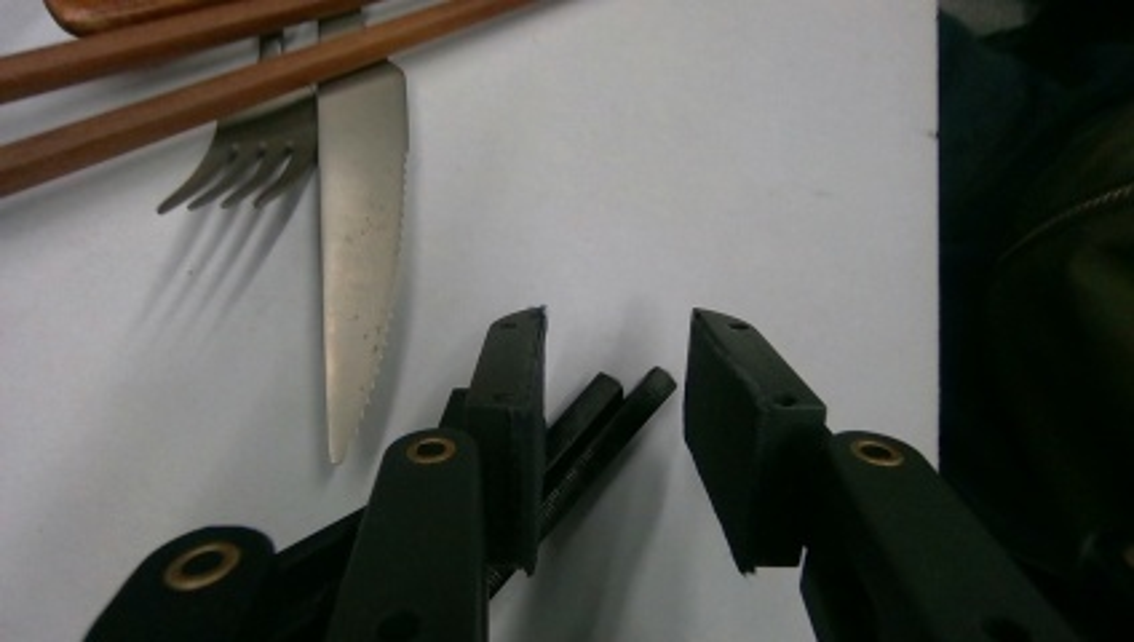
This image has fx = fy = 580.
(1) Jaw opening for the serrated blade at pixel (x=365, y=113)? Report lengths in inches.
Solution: 0.6 in
